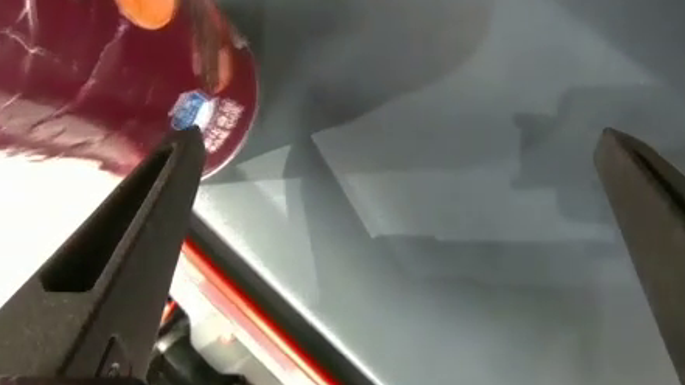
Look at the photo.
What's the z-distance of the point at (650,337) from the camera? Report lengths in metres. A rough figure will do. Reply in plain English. From the lens, the point at (650,337) is about 0.15 metres away.
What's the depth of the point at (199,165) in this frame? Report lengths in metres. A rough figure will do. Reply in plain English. Measured from the camera, the point at (199,165) is 0.12 metres away.
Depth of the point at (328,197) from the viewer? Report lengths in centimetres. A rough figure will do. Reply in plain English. The z-distance from the camera to the point at (328,197) is 17 centimetres.
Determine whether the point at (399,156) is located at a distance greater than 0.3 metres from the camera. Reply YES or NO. NO.
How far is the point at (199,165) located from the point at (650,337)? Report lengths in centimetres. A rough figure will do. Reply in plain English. The 3D distance between the point at (199,165) and the point at (650,337) comes to 14 centimetres.
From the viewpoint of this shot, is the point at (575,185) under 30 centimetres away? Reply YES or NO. YES.
